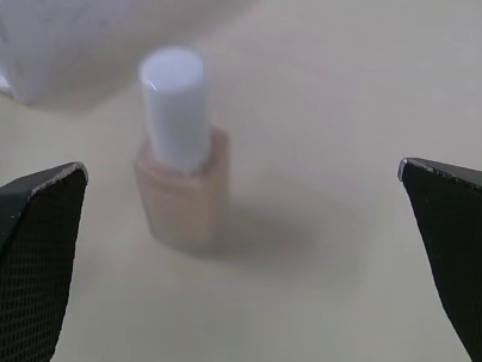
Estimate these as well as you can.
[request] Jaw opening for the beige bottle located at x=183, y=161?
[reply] 0.037 m
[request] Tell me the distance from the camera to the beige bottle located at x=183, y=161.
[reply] 0.187 m
